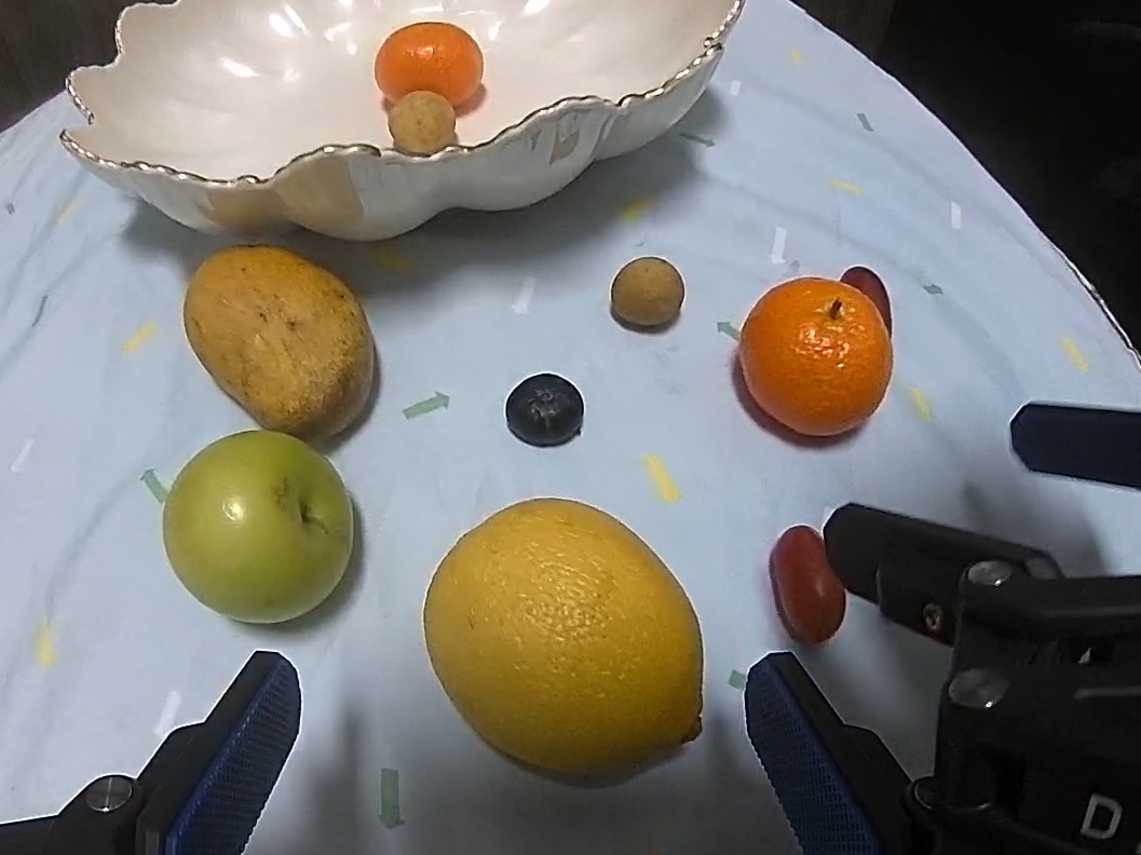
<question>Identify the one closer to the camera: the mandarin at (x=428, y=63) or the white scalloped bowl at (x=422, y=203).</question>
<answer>the white scalloped bowl</answer>
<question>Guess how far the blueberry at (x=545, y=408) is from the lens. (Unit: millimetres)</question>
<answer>182 millimetres</answer>
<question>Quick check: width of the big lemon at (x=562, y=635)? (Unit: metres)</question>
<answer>0.050 metres</answer>
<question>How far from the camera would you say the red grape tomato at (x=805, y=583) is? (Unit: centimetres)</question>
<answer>15.5 centimetres</answer>
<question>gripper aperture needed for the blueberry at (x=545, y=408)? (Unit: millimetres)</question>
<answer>22 millimetres</answer>
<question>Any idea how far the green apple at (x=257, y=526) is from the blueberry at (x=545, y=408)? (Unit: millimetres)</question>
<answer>84 millimetres</answer>
